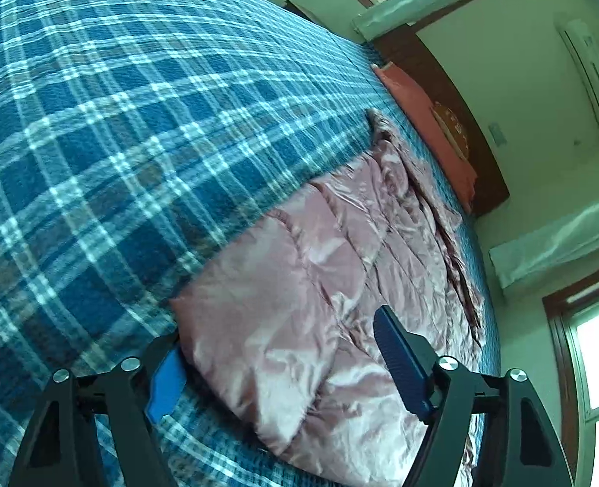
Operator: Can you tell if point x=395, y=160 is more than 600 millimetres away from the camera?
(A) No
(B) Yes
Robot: A
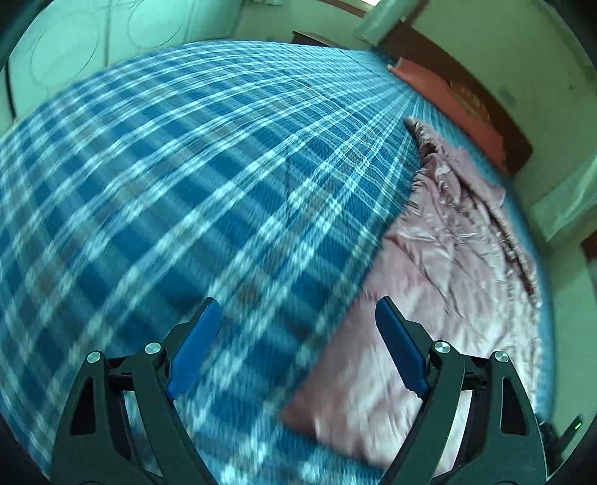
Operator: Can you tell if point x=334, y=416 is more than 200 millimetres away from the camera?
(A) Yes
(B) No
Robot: B
